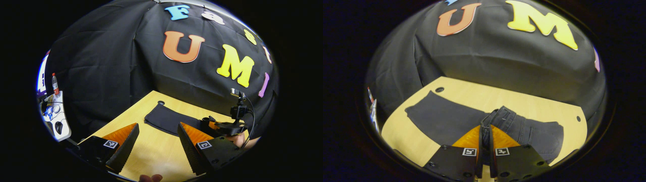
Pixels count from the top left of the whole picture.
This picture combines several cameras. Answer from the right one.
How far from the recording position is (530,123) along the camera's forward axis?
0.237 meters

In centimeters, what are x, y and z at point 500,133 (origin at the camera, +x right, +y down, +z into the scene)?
(2.4, 6.9, 10.5)

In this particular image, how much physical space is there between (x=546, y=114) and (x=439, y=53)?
2.183 ft

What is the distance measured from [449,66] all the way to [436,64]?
4.26 inches

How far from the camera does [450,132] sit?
0.698 ft

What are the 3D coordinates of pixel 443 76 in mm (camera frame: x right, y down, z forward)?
(-306, -137, 527)

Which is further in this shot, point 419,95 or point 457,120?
point 419,95

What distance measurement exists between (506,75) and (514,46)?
6.57 inches

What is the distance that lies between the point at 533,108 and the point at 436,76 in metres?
0.645

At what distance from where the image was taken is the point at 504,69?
36.2 cm

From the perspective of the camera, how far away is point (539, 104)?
1.110ft

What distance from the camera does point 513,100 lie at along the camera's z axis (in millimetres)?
364

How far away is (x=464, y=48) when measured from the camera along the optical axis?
0.347 m

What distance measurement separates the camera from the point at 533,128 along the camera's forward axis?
21.9 cm

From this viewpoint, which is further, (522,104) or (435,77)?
(435,77)

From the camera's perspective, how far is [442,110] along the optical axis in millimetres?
282
